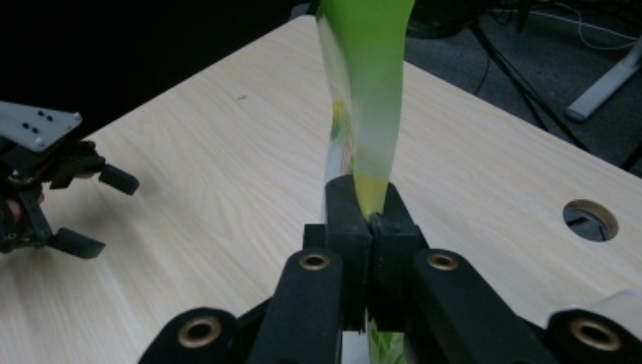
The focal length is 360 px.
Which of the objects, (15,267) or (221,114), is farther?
(221,114)

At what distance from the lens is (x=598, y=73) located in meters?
1.392

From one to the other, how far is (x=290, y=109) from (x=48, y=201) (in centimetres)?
33.6

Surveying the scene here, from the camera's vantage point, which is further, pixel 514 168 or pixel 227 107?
pixel 227 107

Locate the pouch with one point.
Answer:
(372, 93)

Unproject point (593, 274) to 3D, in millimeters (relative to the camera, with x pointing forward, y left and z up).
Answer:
(329, -255, -86)

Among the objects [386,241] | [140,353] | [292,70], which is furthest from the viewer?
[292,70]

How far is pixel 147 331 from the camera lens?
0.345 m

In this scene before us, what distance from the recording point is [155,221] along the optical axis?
421 millimetres

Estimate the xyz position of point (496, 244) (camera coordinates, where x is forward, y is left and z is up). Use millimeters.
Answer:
(356, -176, -63)

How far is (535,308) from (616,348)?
0.316 meters

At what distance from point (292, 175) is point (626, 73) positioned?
1.525 metres

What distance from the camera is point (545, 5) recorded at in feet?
5.582

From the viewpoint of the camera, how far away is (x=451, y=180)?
1.338 ft

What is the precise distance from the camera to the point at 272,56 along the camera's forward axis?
0.591 meters

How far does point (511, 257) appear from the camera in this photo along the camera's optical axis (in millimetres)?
346

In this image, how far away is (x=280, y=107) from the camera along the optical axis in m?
0.514

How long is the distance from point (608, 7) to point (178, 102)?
200.5cm
